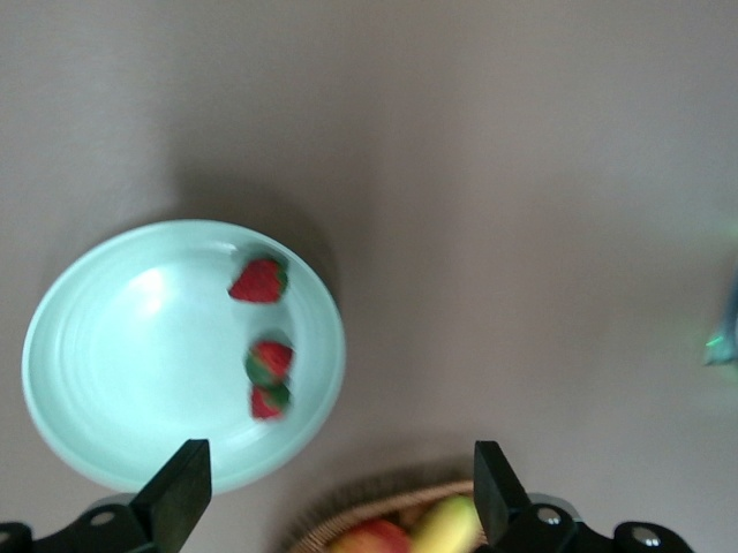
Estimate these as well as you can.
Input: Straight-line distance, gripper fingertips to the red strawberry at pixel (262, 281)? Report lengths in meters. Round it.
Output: 0.15 metres.
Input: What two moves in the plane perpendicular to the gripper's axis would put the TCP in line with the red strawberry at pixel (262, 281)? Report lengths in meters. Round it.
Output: Left 0.06 metres, up 0.05 metres.
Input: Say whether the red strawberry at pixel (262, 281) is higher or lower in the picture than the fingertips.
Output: Higher.
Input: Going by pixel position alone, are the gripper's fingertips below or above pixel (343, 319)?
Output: Below.
